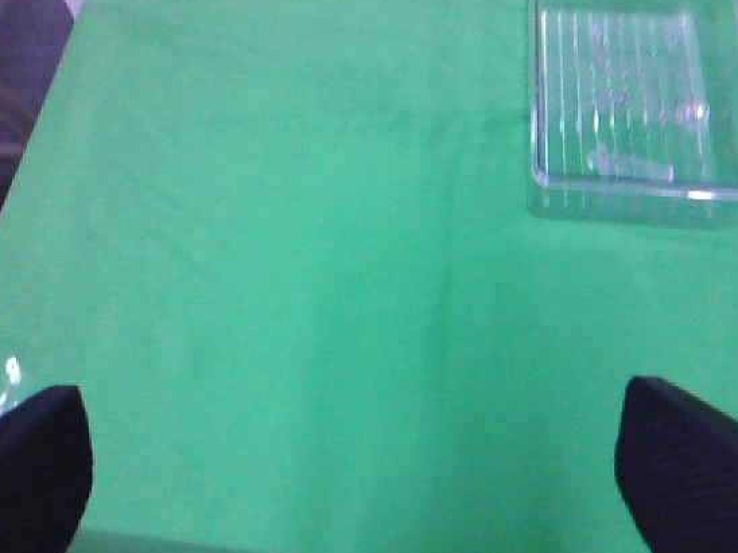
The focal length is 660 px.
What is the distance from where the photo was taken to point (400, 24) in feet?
1.61

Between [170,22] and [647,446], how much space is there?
0.48m

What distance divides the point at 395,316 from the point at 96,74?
284 mm

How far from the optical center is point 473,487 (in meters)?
0.36

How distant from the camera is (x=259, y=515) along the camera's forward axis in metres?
0.35

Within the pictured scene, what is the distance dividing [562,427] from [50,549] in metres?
0.31

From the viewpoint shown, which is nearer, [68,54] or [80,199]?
[80,199]

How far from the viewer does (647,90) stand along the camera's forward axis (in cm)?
46.2

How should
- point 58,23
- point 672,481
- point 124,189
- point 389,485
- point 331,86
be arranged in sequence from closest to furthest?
point 672,481, point 389,485, point 124,189, point 331,86, point 58,23

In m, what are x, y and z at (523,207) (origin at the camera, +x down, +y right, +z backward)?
(-0.044, 0.099, -0.427)

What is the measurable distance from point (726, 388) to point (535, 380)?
4.06 inches

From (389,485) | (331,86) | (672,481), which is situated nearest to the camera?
(672,481)

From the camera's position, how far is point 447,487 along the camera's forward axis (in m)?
0.36

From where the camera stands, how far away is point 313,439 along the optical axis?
14.47 inches

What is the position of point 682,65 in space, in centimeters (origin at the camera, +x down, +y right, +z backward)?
(-14.8, 21.9, -47.0)

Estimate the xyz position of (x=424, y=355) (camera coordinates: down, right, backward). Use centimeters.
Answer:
(4.6, 3.2, -38.7)

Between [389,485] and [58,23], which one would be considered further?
[58,23]

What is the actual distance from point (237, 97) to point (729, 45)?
338mm

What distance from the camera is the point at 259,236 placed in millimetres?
421

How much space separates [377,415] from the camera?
37.2cm

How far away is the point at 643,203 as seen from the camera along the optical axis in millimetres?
427

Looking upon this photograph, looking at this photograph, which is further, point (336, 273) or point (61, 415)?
point (336, 273)
